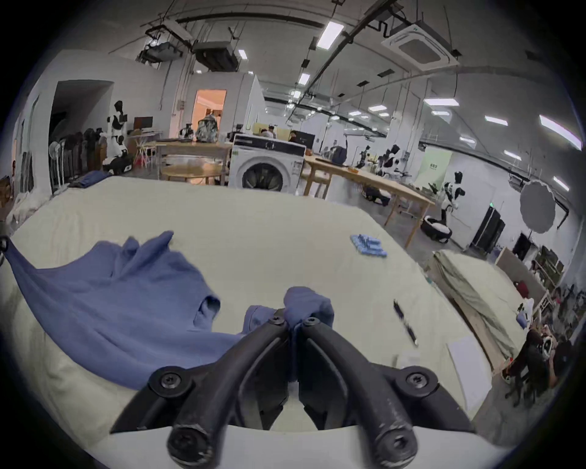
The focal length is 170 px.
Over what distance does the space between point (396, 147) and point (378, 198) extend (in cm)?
137.8

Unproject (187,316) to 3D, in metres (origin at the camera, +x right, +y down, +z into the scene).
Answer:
(-0.190, 0.148, 0.254)

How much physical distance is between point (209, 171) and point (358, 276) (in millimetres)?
1712

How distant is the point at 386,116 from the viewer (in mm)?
5824

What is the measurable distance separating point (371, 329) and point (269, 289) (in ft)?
0.797

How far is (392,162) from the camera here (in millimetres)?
3443

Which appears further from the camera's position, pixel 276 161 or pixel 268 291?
pixel 276 161

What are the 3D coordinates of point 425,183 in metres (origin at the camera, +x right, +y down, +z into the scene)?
(3.616, -1.387, 3.696)

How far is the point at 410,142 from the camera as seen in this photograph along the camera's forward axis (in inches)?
189.45

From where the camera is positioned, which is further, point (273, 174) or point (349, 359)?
point (273, 174)

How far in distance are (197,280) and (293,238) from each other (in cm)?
33.5

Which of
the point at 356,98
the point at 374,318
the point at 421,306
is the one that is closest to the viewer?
the point at 374,318

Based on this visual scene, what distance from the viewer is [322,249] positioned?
0.552 meters

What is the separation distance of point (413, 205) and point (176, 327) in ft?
17.098

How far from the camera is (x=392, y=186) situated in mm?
1542

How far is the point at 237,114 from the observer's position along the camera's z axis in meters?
4.804

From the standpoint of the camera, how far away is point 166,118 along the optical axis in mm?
3749

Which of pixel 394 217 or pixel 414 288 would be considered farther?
pixel 394 217

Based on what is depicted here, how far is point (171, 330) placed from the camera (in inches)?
8.36

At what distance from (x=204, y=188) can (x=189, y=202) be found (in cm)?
21.7

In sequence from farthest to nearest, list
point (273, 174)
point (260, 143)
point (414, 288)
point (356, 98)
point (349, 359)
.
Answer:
point (356, 98)
point (273, 174)
point (260, 143)
point (414, 288)
point (349, 359)

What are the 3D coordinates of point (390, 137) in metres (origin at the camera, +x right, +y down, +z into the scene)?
(3.629, -3.612, 5.178)

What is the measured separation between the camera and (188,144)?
1.215 metres
